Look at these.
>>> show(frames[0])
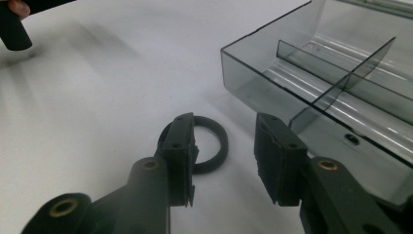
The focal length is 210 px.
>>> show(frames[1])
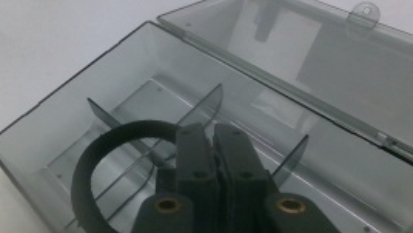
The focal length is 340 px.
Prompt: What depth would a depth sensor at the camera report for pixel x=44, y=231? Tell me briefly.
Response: Estimated at 18.1 cm.

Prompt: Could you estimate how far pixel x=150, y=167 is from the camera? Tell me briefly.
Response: 19.1 cm from the camera.

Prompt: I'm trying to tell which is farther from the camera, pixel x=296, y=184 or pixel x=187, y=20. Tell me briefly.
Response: Pixel x=187, y=20, it's more distant.

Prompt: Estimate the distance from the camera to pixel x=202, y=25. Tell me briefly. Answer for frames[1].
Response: Roughly 27.0 cm.

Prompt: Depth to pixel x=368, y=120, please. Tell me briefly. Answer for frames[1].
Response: 20.7 cm or so.

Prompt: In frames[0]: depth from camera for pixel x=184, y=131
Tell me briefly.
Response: Pixel x=184, y=131 sits about 8.3 cm away.

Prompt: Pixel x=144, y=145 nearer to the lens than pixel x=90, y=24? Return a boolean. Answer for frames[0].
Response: True

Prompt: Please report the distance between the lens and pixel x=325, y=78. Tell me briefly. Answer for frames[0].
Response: Its depth is about 16.3 cm.

